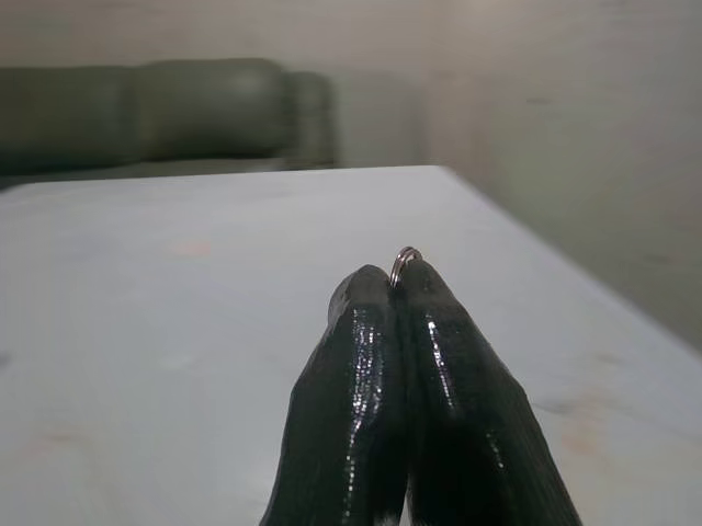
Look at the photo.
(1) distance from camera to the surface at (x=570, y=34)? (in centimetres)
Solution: around 81.7 centimeters
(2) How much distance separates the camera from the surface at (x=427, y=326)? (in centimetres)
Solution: around 7.0 centimeters
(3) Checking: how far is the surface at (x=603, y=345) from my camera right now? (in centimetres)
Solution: around 26.3 centimeters
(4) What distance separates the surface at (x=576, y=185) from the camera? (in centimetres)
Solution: around 81.8 centimeters
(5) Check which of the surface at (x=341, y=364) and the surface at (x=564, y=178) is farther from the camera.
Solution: the surface at (x=564, y=178)
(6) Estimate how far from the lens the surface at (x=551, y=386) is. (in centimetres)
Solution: around 22.8 centimeters
